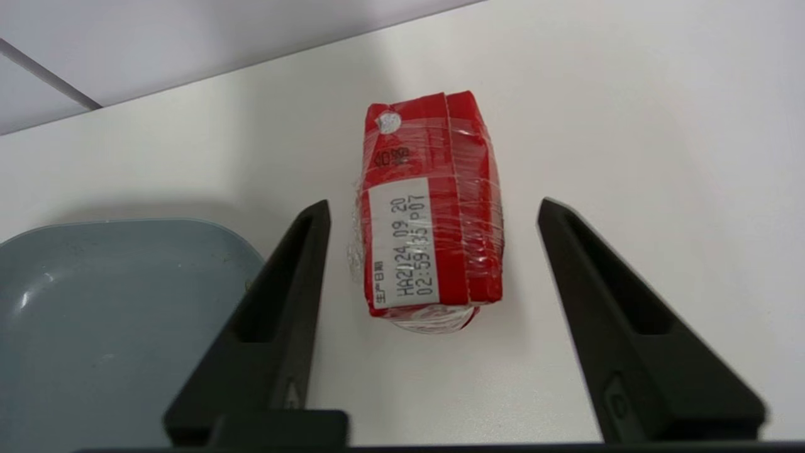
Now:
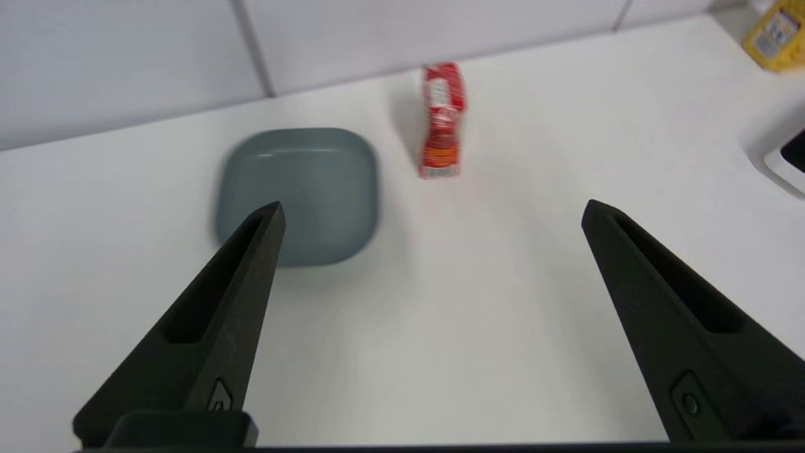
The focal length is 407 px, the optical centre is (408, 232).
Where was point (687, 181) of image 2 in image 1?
out of view
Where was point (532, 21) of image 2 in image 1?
out of view
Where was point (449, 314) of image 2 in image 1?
out of view
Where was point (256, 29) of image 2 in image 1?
out of view
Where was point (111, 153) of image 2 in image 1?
out of view
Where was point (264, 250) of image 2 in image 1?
on the gripper
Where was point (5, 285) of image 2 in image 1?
out of view
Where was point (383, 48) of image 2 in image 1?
out of view
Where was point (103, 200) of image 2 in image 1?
out of view
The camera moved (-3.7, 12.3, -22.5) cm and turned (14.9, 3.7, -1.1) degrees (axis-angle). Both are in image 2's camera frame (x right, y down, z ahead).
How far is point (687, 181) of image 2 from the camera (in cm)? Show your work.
Same point in image 1: out of view, so can't triangulate
Depth ≈ 39.2 cm
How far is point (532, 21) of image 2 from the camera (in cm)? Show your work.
Same point in image 1: out of view, so can't triangulate
Depth ≈ 44.4 cm
